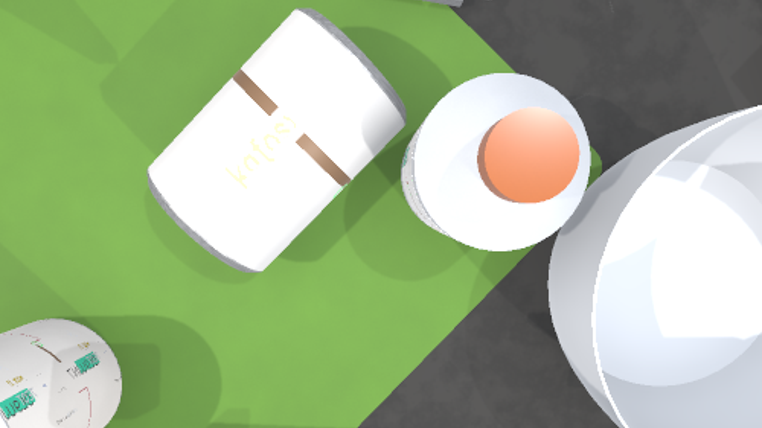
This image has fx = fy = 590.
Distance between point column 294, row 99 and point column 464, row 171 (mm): 85
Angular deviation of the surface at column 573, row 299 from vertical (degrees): 2
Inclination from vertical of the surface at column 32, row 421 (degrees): 0
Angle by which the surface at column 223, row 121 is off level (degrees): 32
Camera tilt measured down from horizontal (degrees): 88
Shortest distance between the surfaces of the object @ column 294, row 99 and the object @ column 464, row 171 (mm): 6
